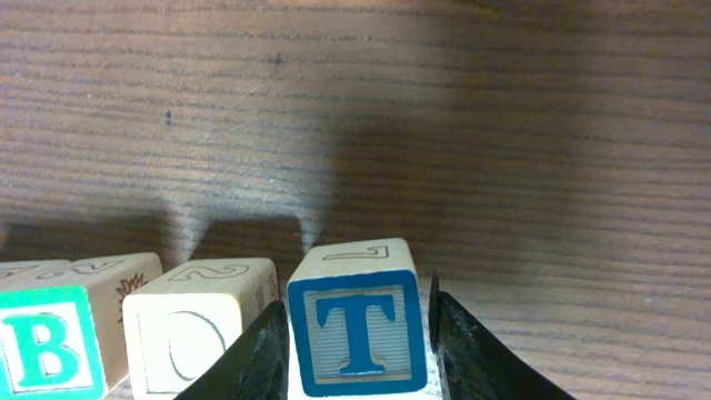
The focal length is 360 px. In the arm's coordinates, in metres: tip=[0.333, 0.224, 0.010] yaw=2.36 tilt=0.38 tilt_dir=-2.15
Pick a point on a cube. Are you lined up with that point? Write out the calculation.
Cube: pixel (62, 342)
Going straight down, the gripper lands at: (351, 330)
Gap right in the image ≈ -0.071 m
Gap up in the image ≈ -0.001 m
Image right, in the arm's axes = (cos(yaw), sin(yaw)) = (cos(2.36), sin(2.36)) = (-0.710, 0.704)
Image up, in the arm's axes = (-sin(yaw), cos(yaw)) = (-0.704, -0.710)
Move = gap right × image right + gap up × image up = -0.071 × (-0.710, 0.704) + (-0.001) × (-0.704, -0.710) = (0.051, -0.049) m
Goal = tip + move = (0.333, 0.224) + (0.051, -0.049) = (0.384, 0.175) m
Distance to move = √(0.051² + (-0.049)²) = 0.071 m
Lined up (within 0.02 m)? 0.071 ≥ 0.02, so no
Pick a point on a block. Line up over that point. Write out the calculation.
Block: pixel (353, 300)
Going straight down, the gripper lands at: (351, 330)
Gap right in the image ≈ 0.001 m
Gap up in the image ≈ 0.013 m
Image right, in the arm's axes = (cos(yaw), sin(yaw)) = (cos(2.36), sin(2.36)) = (-0.710, 0.704)
Image up, in the arm's axes = (-sin(yaw), cos(yaw)) = (-0.704, -0.710)
Move = gap right × image right + gap up × image up = 0.001 × (-0.710, 0.704) + 0.013 × (-0.704, -0.710) = (-0.010, -0.009) m
Goal = tip + move = (0.333, 0.224) + (-0.010, -0.009) = (0.323, 0.215) m
Distance to move = √((-0.010)² + (-0.009)²) = 0.013 m
Already lined up (within 0.02 m)? 0.013 < 0.02, so yes
